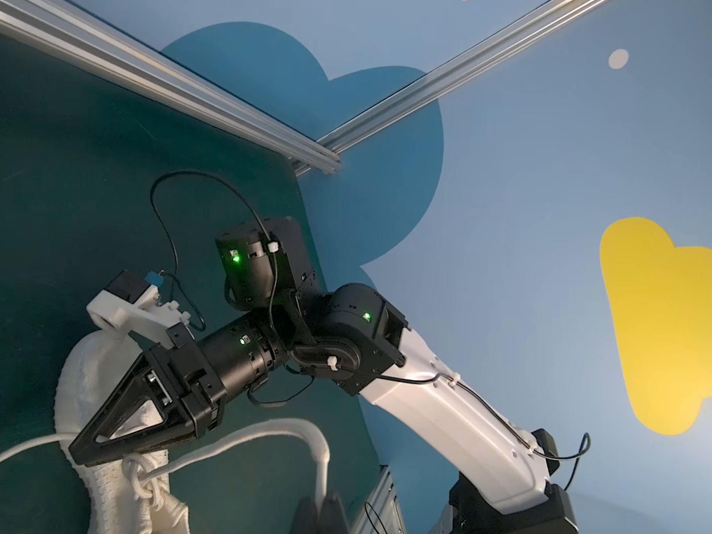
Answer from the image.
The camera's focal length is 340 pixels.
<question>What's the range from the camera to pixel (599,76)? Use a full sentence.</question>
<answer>From where the picture was taken, pixel (599,76) is about 0.665 meters away.</answer>
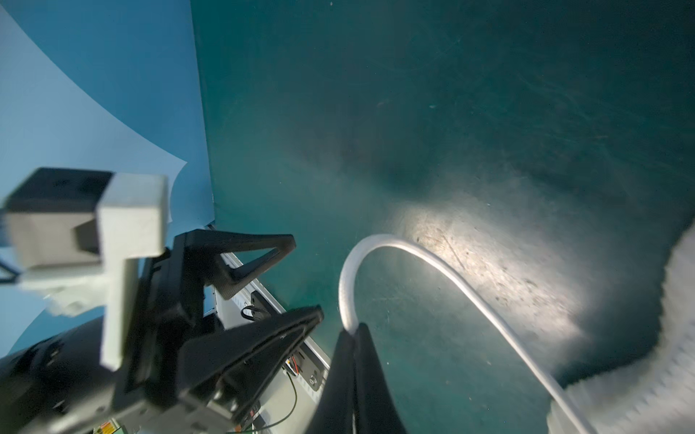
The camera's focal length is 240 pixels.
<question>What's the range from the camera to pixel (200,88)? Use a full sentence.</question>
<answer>From where the picture was taken, pixel (200,88) is about 0.411 meters away.</answer>
